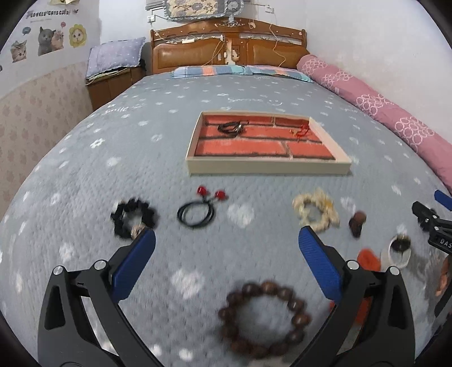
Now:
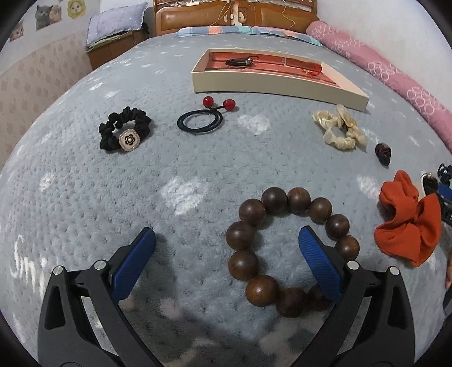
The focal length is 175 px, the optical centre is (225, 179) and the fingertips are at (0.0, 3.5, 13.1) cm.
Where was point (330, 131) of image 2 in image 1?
[305, 217]
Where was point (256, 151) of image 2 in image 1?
[241, 246]
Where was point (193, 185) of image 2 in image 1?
[194, 276]
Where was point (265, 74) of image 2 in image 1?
[251, 159]
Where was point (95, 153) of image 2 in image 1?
[109, 236]
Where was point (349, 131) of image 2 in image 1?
[324, 214]
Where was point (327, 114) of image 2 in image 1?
[305, 200]
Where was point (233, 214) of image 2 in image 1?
[223, 298]
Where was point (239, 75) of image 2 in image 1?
[229, 162]
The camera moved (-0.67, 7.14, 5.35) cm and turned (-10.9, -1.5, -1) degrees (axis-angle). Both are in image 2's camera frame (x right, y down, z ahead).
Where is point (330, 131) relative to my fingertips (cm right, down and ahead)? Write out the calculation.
Match in image 1: (305, 217)
Lens distortion: too large to triangulate
Estimated depth ≈ 17.2 cm
Right of the camera ≈ 12.1 cm
Down from the camera ≈ -5.6 cm
Offset = (right, down, depth) - fingertips = (12.1, -5.6, 17.2) - (0.0, 3.5, 13.1) = (12.1, -9.1, 4.1) cm
Between the fingers? no
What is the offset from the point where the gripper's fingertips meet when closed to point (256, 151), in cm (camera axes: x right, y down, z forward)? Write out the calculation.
Match in image 1: (241, 246)
Lens distortion: too large to triangulate
Estimated depth ≈ 16.9 cm
Right of the camera = (x - centre x) × depth / focal length = (256 - 225) × 16.9 / 175 = 3.0 cm
Down from the camera = (y - centre y) × depth / focal length = (151 - 179) × 16.9 / 175 = -2.7 cm
Offset = (right, down, depth) - fingertips = (3.0, -2.7, 16.9) - (0.0, 3.5, 13.1) = (3.0, -6.2, 3.8) cm
Between the fingers? no
